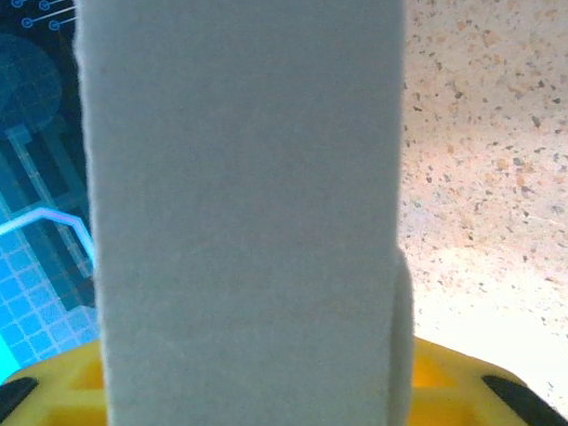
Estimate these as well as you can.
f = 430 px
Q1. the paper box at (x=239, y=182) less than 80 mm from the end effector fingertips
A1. yes

